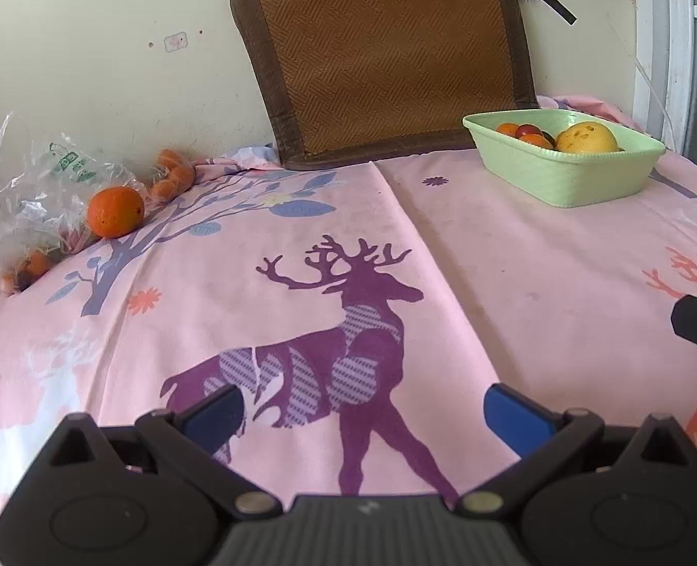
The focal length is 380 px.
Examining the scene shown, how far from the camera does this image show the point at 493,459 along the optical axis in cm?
14.2

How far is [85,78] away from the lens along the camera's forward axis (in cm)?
42.7

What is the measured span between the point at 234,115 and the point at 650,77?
2.335ft

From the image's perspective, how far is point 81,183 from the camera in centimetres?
42.4

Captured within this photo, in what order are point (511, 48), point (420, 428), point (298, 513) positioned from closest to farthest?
point (298, 513) < point (420, 428) < point (511, 48)

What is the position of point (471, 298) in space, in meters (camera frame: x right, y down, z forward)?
(0.073, 0.009, 0.220)

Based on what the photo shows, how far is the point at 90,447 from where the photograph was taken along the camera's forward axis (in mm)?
67

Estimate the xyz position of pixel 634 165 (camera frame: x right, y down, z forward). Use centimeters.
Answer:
(25.1, -10.8, 25.9)

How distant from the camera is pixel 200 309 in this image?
0.840ft

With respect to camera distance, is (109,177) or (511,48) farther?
(511,48)

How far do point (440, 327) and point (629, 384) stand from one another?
0.11m

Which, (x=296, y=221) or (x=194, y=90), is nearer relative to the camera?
(x=296, y=221)

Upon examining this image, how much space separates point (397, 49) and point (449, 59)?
0.07 metres

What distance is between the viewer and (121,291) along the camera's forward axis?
11.75 inches

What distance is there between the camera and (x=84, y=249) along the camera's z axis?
40.8 centimetres

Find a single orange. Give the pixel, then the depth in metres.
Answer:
(115, 211), 0.385 metres

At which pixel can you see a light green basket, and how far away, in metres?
(565, 179), 0.266 metres

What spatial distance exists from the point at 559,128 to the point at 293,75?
35.7cm

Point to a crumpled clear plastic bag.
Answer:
(34, 201)

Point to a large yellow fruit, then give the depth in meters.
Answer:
[586,137], 0.279 meters

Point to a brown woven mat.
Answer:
(389, 48)

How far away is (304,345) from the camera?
8.38 inches
